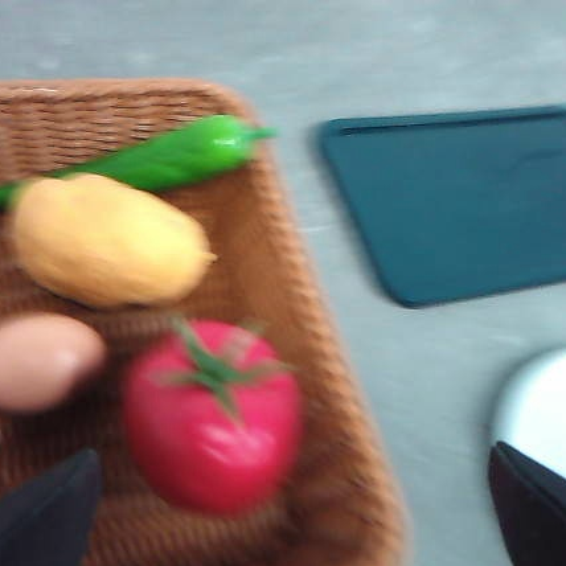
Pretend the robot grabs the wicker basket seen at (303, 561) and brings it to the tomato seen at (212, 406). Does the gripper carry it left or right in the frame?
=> Left.
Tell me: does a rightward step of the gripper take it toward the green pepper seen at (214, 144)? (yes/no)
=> No.
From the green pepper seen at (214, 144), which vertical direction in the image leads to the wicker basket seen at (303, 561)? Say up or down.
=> Down.
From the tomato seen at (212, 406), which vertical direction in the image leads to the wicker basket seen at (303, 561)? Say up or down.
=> Down.
